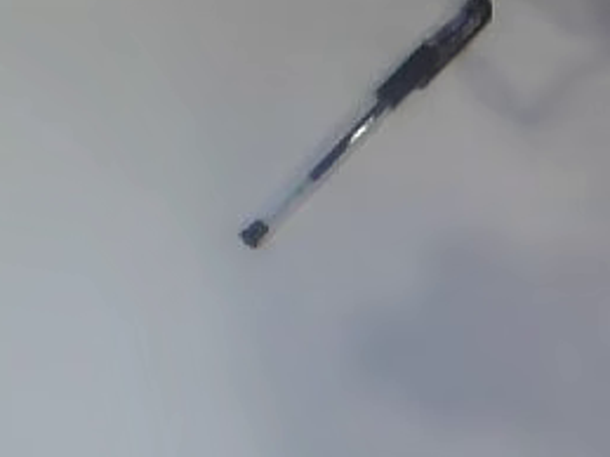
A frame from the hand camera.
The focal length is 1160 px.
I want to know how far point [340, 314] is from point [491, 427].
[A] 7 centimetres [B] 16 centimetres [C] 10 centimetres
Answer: A
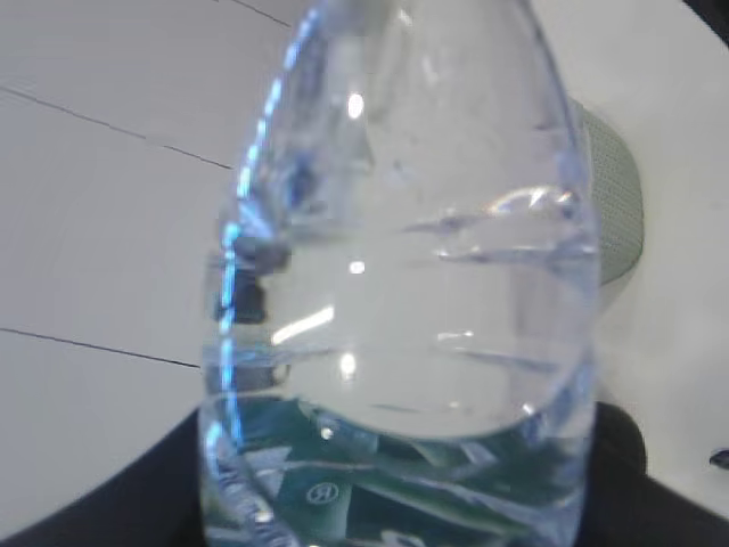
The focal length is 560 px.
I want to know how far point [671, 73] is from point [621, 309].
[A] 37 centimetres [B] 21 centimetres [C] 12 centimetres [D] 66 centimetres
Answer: B
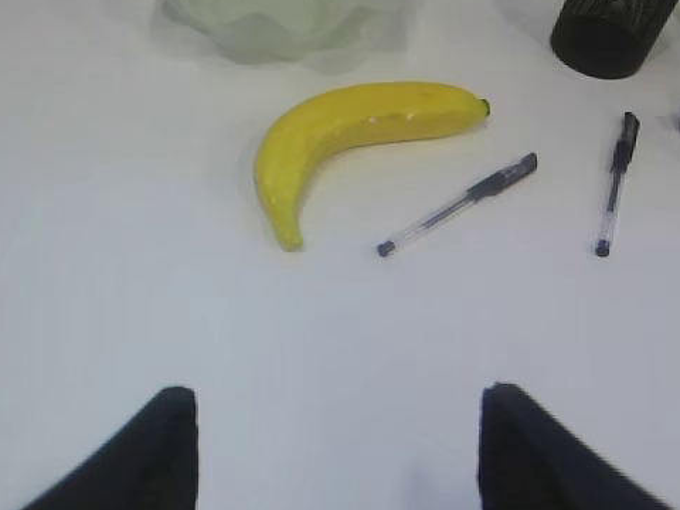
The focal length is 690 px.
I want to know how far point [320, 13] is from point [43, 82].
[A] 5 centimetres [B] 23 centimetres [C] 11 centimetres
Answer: B
